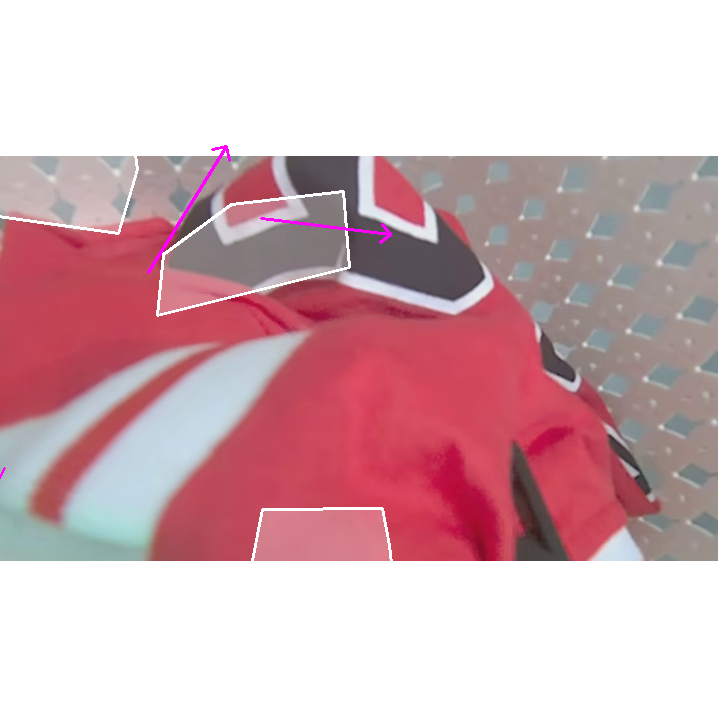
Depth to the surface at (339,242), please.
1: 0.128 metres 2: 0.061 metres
1
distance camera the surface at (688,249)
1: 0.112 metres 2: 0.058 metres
1
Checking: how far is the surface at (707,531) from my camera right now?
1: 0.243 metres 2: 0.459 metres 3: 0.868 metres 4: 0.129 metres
4
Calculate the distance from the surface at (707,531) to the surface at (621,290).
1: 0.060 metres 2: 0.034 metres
1
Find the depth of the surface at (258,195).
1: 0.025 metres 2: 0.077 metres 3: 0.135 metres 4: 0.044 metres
3
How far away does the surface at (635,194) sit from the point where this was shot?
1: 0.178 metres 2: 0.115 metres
2
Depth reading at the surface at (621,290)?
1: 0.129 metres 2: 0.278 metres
1
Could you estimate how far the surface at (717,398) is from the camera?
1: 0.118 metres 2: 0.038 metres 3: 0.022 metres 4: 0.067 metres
1
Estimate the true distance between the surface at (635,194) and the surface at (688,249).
0.015 metres.
